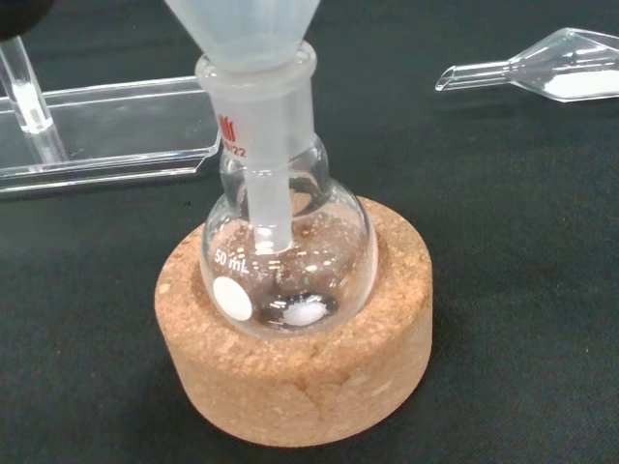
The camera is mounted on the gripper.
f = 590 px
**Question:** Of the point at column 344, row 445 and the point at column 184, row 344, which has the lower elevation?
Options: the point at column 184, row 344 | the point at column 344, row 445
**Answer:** the point at column 344, row 445

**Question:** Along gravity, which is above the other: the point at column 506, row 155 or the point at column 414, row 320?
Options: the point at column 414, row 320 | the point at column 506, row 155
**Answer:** the point at column 414, row 320

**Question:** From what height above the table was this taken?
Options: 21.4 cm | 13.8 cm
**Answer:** 13.8 cm

